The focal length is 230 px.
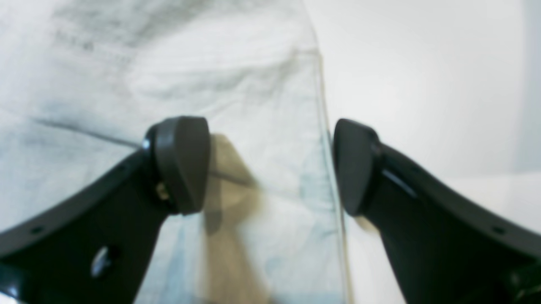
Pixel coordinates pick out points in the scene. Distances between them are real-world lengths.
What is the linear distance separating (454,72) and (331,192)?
0.09 meters

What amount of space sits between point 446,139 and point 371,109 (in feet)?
0.13

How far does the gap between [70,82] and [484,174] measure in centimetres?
20.6

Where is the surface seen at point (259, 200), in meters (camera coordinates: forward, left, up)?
(0.101, 0.005, -0.021)

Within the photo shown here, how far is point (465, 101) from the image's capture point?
116mm

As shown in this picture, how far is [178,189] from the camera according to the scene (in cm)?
7.9

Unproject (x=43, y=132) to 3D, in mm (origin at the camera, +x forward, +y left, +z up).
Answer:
(108, 107, 9)

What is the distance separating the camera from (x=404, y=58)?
11.9 centimetres

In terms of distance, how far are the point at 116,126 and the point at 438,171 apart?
157 mm

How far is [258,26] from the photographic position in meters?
0.13

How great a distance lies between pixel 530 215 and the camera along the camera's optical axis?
11.2 cm

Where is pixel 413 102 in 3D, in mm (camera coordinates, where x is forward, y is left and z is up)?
(117, -73, 25)

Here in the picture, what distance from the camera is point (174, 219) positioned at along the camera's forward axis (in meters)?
0.10

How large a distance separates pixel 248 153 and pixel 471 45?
5.01 inches

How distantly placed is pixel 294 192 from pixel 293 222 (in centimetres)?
1.3

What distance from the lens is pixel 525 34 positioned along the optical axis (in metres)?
0.12

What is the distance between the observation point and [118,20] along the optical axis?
0.394 feet

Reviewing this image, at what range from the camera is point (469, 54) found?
11.8 cm
